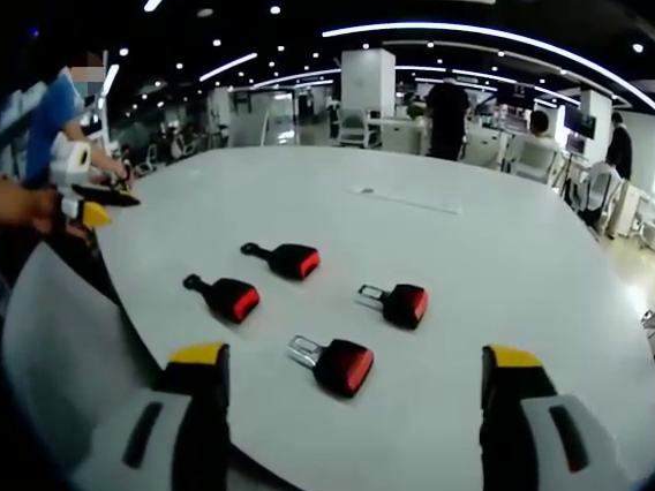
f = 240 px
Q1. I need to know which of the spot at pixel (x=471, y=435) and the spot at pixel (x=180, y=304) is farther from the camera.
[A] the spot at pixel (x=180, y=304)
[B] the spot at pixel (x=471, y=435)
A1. [A]

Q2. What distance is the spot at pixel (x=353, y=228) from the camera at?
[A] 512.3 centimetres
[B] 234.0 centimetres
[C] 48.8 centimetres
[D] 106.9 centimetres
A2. [C]

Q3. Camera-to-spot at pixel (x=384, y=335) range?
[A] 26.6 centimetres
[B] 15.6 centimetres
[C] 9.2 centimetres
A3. [A]

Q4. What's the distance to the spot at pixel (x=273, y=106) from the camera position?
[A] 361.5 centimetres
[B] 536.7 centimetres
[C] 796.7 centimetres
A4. [B]

